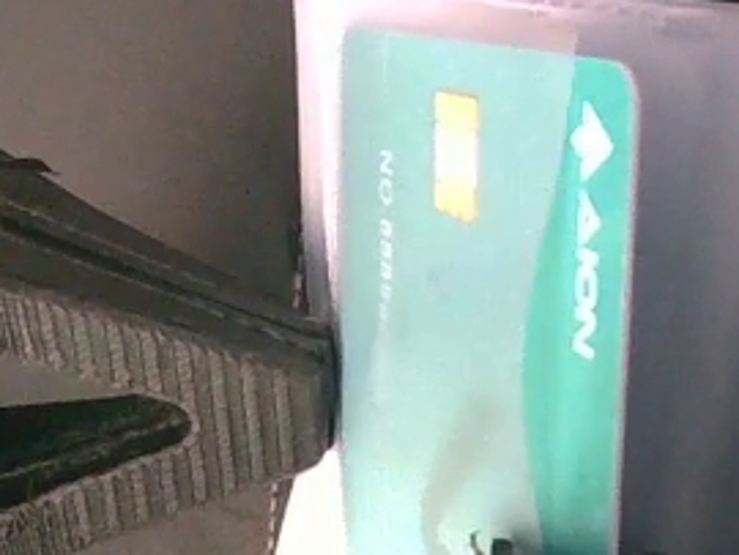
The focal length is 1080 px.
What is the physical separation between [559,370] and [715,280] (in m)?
0.016

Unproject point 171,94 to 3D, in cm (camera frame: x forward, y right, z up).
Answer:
(18.1, -3.2, 3.0)

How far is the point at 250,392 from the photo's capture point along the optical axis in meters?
0.126

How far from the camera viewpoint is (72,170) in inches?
8.40

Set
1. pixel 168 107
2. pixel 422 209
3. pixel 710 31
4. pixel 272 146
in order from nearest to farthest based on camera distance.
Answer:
pixel 710 31
pixel 422 209
pixel 272 146
pixel 168 107

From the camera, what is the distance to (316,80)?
0.131 metres

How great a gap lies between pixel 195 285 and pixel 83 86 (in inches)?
3.64

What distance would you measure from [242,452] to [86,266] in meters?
0.028

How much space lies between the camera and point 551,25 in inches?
3.88

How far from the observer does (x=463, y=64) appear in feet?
0.345

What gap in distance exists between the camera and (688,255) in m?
0.092

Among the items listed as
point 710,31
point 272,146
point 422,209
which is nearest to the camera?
point 710,31

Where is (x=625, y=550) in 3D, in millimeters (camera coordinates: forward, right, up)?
(97, 23, -25)

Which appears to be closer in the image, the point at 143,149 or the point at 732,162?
the point at 732,162

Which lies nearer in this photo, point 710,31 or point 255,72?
point 710,31

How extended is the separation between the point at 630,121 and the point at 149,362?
0.062 metres

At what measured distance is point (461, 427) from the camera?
0.111m

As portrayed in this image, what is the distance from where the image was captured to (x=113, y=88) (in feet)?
0.647

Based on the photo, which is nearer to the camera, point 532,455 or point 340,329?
point 532,455

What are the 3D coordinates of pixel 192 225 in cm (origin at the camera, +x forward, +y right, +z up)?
(17.7, -2.7, 0.8)

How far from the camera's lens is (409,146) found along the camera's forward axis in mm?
114
